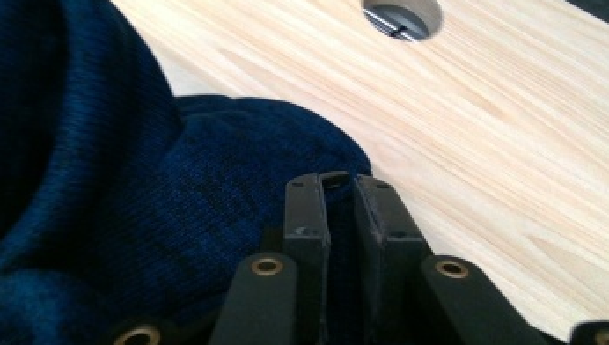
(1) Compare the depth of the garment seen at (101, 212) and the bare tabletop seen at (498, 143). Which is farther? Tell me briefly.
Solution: The bare tabletop, I'd say.
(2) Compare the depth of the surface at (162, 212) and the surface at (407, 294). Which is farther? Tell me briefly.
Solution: The surface at (162, 212), I'd say.
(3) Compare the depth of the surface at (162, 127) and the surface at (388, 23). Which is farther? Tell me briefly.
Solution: The surface at (388, 23), I'd say.
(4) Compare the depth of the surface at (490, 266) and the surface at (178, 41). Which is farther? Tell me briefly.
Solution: The surface at (178, 41), I'd say.
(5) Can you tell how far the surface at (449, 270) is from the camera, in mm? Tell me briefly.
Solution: Estimated at 69 millimeters.
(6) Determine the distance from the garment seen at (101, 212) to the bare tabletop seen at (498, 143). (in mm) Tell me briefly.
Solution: It's about 187 millimeters.
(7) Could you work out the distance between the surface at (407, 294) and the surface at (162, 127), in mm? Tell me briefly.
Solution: About 96 millimeters.
